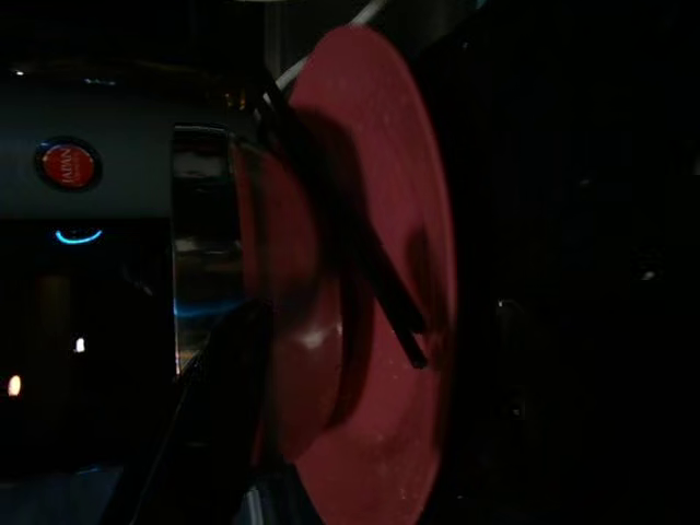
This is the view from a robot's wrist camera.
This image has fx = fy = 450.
Tell me which of point (195, 311) and point (358, 172) is more distant from the lens.
Answer:
point (358, 172)
For this image, is point (333, 434) less than 20 in away from the camera? True or false?
Answer:
true
Compute the depth of point (195, 131) in camera coordinates.
Answer:
approx. 7 in
What is the distance between the camera and point (377, 294)?
Answer:
approx. 6 in
